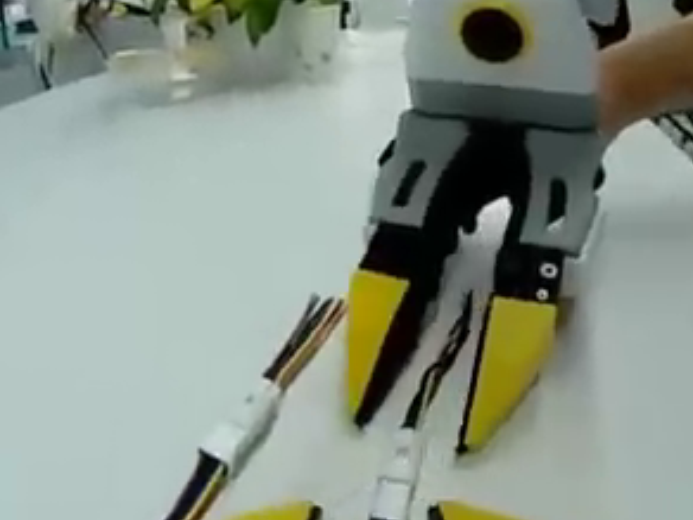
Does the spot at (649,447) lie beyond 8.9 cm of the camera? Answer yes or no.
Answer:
Yes
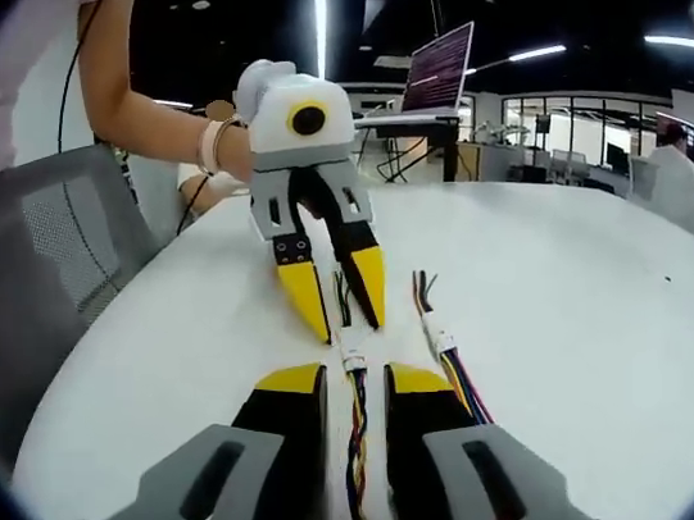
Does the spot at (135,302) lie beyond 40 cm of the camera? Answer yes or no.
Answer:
No
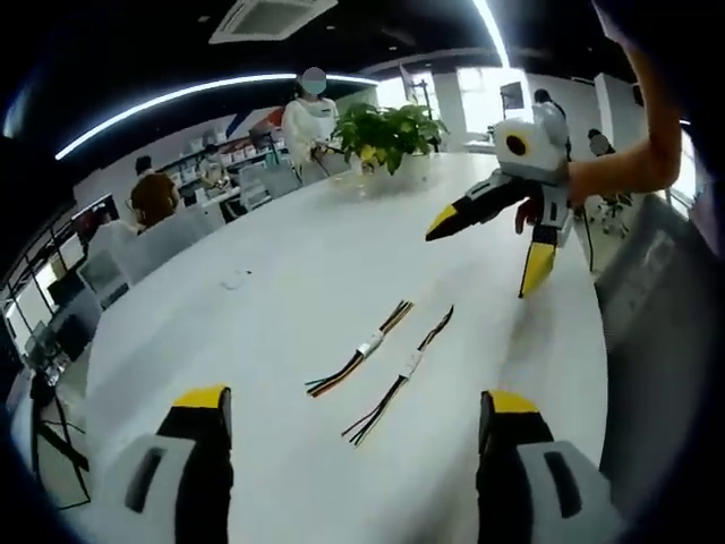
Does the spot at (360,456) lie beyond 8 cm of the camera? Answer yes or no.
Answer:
Yes
